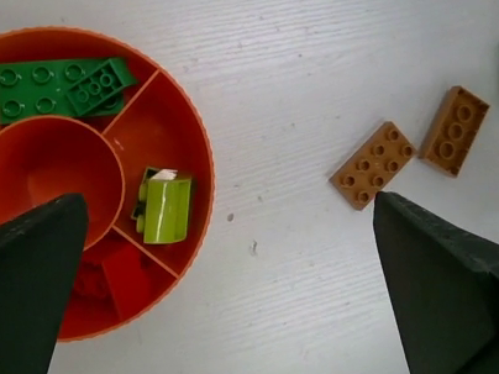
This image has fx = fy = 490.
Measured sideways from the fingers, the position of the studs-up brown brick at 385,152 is 0.11 metres to the right.
